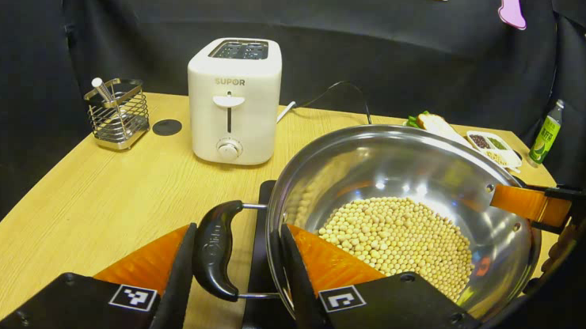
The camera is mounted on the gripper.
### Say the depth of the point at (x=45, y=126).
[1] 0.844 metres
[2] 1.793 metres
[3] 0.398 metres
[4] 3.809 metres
3

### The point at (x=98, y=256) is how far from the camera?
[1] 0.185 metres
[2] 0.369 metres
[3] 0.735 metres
1

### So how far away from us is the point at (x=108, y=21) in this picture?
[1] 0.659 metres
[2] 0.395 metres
2

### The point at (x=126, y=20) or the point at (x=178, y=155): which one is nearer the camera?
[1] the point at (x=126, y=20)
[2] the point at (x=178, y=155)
2

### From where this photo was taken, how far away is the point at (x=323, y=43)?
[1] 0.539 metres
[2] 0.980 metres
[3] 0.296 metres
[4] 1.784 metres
1

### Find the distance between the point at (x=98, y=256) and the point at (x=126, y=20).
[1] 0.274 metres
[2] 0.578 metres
2

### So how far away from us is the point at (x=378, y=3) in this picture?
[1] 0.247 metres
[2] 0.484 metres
2

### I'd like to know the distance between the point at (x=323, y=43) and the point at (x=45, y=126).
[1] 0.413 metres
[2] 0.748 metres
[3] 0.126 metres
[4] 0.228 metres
2

